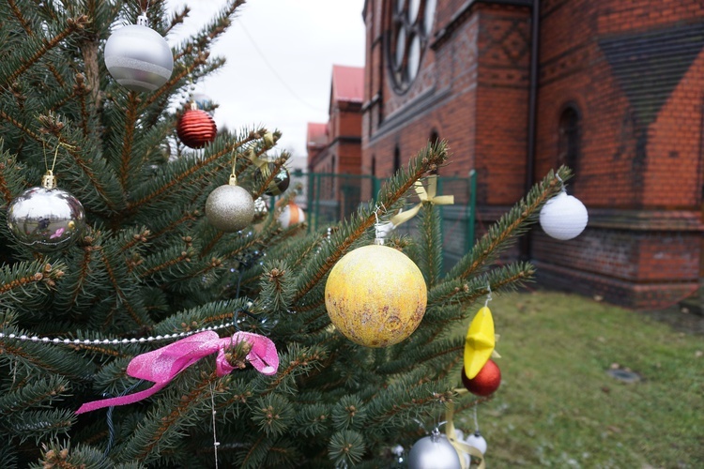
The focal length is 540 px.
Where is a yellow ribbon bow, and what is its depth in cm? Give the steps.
Location: (423, 199)
Edge pixels: (391, 222), (436, 190)
Size in the image = √((436 - 391)² + (222 - 190)²) = 55 px
Physical size ≈ 6.2 cm
Distance from the camera = focal length · physical size / size in the image = 540 · 6.2 / 55 = 60.9 cm
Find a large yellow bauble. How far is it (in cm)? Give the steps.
Location: (375, 295)
Edge pixels: (337, 263), (415, 329)
Size in the image = √((415 - 337)² + (329 - 263)²) = 102 px
Physical size ≈ 8.5 cm
Distance from the camera = focal length · physical size / size in the image = 540 · 8.5 / 102 = 45.0 cm
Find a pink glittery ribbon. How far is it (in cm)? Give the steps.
Location: (187, 357)
Edge pixels: (76, 412), (273, 342)
Size in the image = √((273 - 76)² + (412 - 342)²) = 209 px
Physical size ≈ 18.2 cm
Distance from the camera = focal length · physical size / size in the image = 540 · 18.2 / 209 = 47.0 cm
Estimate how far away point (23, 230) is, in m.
0.434
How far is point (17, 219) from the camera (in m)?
0.432
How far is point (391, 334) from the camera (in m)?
0.452
